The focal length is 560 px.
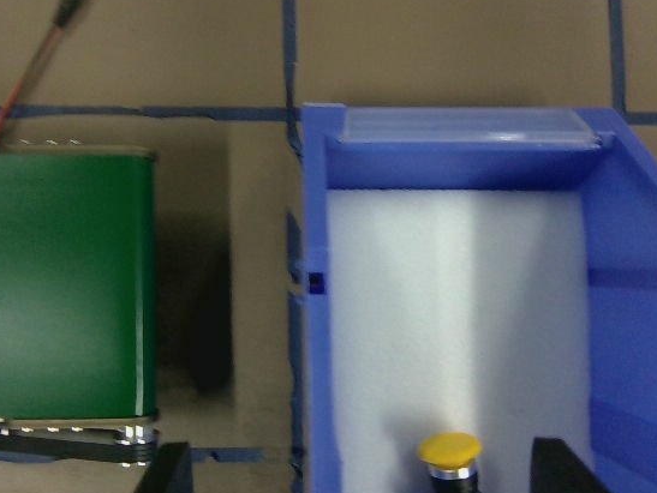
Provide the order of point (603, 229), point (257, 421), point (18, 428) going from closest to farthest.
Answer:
point (18, 428)
point (603, 229)
point (257, 421)

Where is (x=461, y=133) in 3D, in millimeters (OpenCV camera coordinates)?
(80, -67, 336)

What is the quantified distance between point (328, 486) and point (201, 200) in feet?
0.717

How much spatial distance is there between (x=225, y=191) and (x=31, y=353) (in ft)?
0.525

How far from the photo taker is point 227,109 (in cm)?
39.7

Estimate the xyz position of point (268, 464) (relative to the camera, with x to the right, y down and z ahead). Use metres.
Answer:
(-0.042, 0.153, 0.389)

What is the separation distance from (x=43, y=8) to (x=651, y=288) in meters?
0.434

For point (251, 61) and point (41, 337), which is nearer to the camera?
point (41, 337)

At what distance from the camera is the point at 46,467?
0.382m

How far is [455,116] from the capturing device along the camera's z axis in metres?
0.350

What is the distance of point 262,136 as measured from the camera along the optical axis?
0.397 metres

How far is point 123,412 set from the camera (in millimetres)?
314

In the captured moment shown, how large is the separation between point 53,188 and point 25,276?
2.08 inches

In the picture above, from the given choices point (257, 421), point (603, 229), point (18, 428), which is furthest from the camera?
point (257, 421)

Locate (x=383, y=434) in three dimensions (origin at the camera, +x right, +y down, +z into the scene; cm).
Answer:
(3.5, 12.1, 35.9)

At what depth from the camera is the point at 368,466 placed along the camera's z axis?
1.173 feet

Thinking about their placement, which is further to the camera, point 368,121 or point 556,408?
point 556,408

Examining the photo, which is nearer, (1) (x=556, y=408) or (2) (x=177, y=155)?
(1) (x=556, y=408)

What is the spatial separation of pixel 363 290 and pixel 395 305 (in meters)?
0.023

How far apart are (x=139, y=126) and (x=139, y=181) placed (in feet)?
0.290

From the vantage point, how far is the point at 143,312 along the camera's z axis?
321 mm

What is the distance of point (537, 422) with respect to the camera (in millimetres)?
363

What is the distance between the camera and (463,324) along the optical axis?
36.5 centimetres
